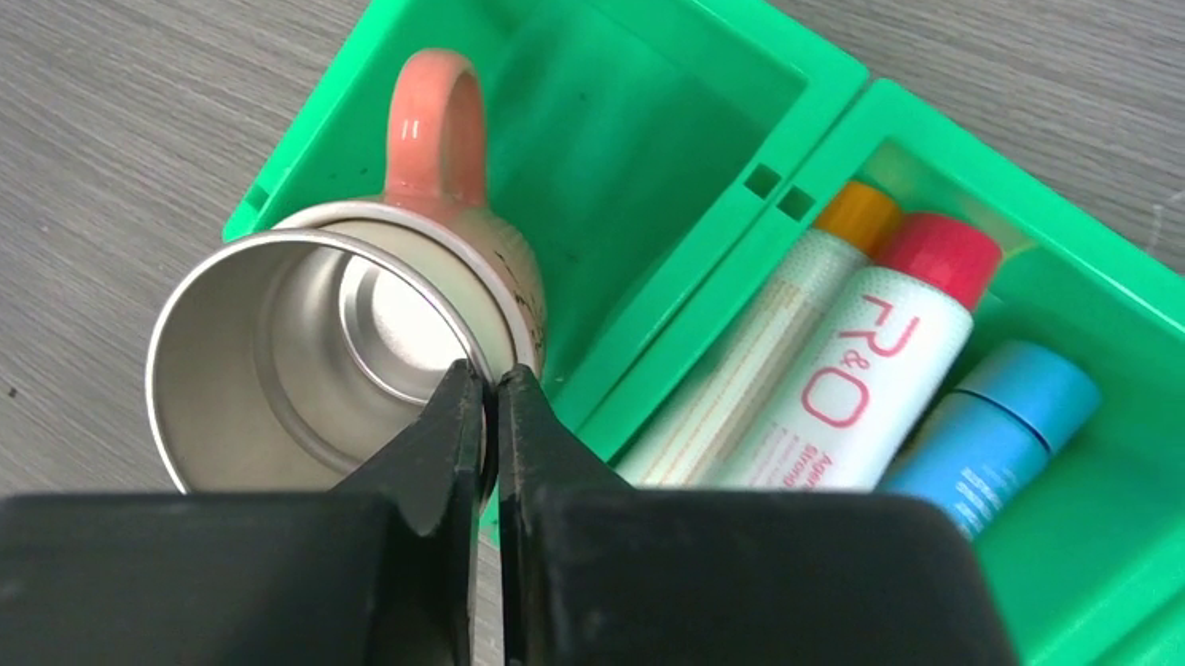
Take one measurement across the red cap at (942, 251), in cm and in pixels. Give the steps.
Physical size ~ 1.8 cm
Endpoints: (928, 282), (958, 220)
Apparent size = sqrt((958 - 928)**2 + (282 - 220)**2) = 69 px
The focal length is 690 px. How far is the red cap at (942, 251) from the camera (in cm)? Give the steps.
Depth = focal length * physical size / apparent size = 690 * 1.8 / 69 = 18.0 cm
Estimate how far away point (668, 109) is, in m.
0.247
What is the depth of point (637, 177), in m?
0.251
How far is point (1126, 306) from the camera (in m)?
0.152
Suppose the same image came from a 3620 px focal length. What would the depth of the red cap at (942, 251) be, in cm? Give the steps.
Depth = focal length * physical size / apparent size = 3620 * 1.8 / 69 = 94.4 cm
